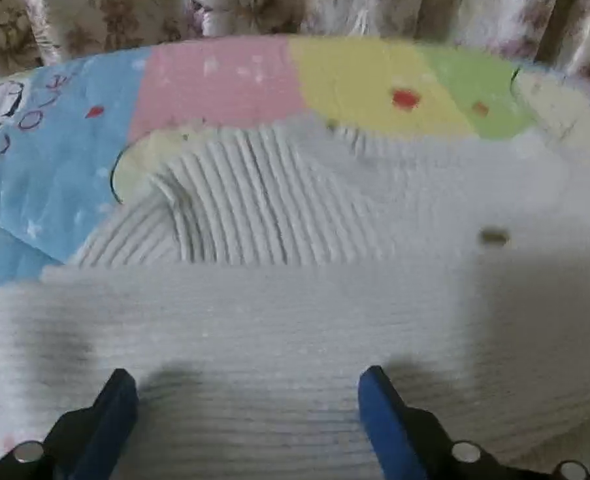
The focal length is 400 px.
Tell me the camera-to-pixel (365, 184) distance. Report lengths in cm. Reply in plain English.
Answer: Around 20.2 cm.
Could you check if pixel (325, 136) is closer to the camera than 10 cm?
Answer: No.
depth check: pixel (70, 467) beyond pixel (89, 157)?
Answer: No.
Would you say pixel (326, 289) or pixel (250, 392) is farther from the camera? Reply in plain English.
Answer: That would be pixel (326, 289).
